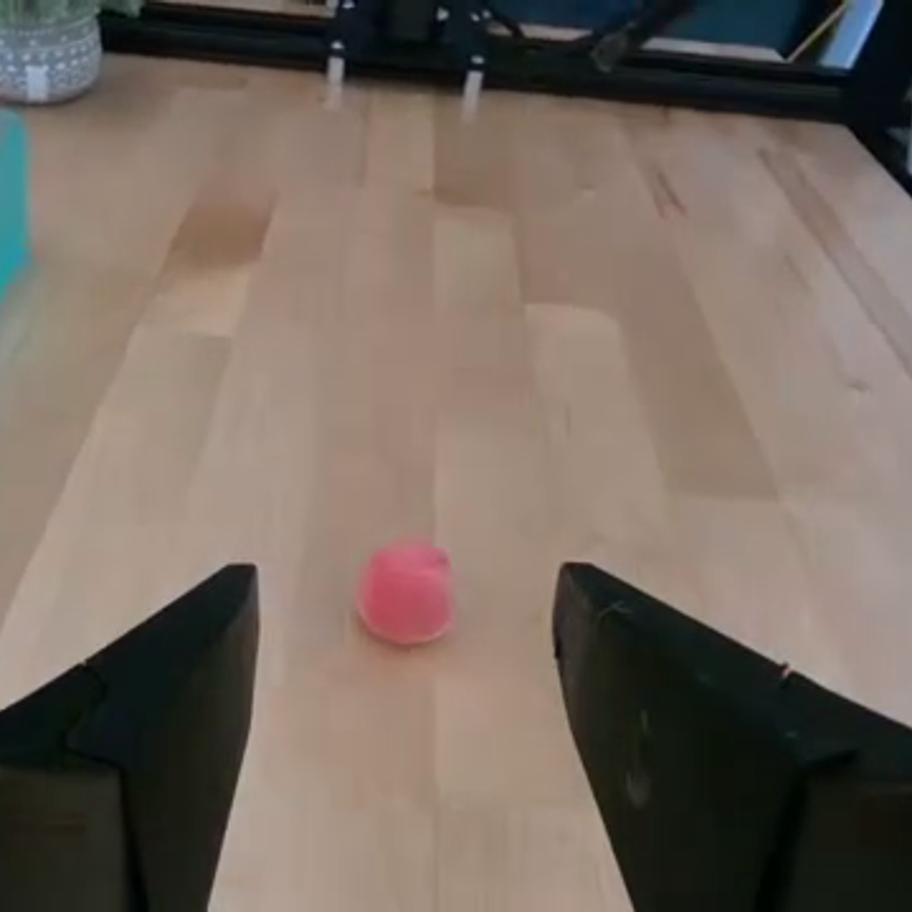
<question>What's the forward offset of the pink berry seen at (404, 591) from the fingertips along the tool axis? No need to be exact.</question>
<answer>133 mm</answer>
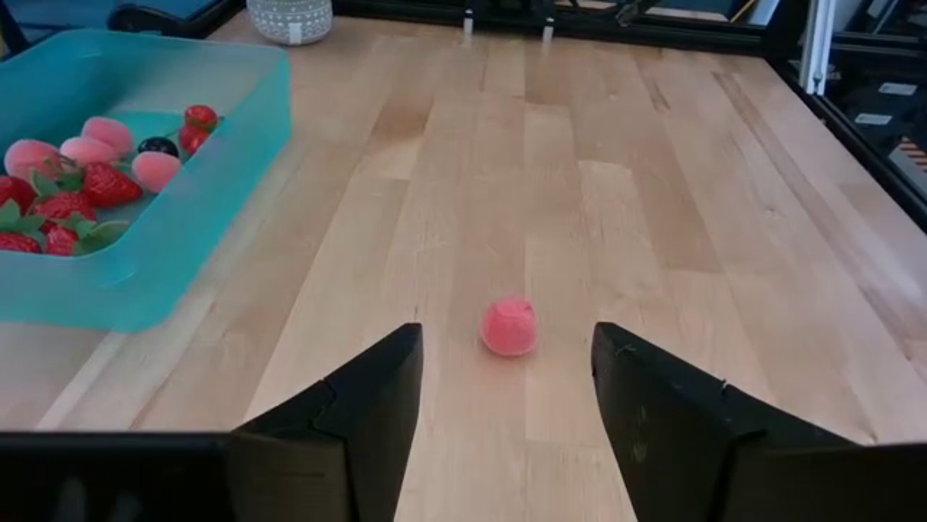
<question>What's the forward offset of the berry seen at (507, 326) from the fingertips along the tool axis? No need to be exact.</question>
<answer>134 mm</answer>
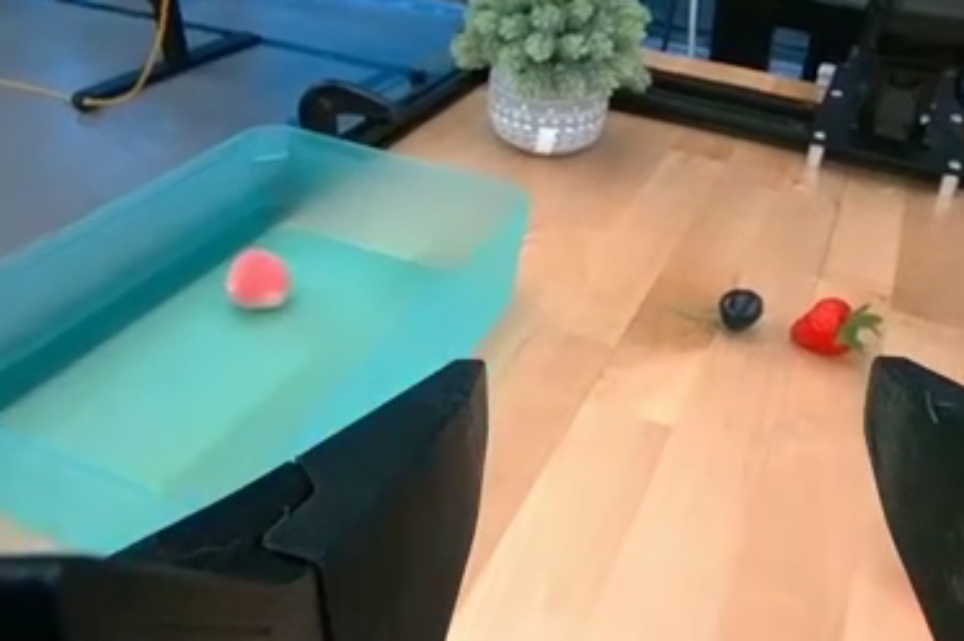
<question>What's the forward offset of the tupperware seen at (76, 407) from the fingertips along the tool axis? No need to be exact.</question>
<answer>242 mm</answer>
